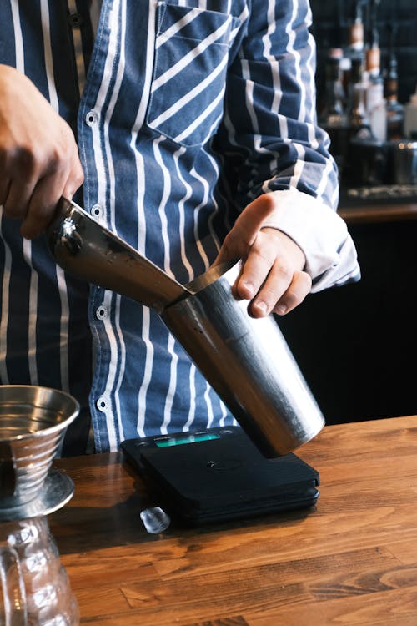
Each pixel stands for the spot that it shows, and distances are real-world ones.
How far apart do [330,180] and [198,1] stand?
1.02 feet

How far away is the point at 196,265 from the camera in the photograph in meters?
1.29

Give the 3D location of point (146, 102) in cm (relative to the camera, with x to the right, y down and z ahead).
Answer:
(-8, -28, 121)

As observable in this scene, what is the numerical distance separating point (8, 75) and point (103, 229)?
0.69ft

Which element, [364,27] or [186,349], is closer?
[186,349]

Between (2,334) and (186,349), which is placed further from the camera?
(2,334)

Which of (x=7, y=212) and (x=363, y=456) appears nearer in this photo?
(x=7, y=212)

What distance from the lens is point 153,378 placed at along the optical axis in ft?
4.15

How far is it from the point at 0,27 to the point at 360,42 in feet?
7.08

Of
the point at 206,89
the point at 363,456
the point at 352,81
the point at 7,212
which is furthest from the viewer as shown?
the point at 352,81

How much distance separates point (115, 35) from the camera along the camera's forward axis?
1.16 metres

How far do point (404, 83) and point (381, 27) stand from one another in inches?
8.8

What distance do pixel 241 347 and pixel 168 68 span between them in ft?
1.73

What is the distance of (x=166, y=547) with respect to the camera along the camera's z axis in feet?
2.86

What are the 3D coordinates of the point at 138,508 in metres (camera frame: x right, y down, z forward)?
(-0.07, 0.20, 0.95)

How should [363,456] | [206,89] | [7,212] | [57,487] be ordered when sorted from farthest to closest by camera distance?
[206,89], [363,456], [7,212], [57,487]

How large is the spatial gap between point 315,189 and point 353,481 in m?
0.44

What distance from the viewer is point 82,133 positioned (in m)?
1.17

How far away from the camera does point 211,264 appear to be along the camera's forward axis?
131 centimetres

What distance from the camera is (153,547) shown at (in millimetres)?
873

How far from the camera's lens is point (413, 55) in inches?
130

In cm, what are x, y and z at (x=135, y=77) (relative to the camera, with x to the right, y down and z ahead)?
(-10, -31, 120)

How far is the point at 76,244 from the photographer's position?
2.69 ft
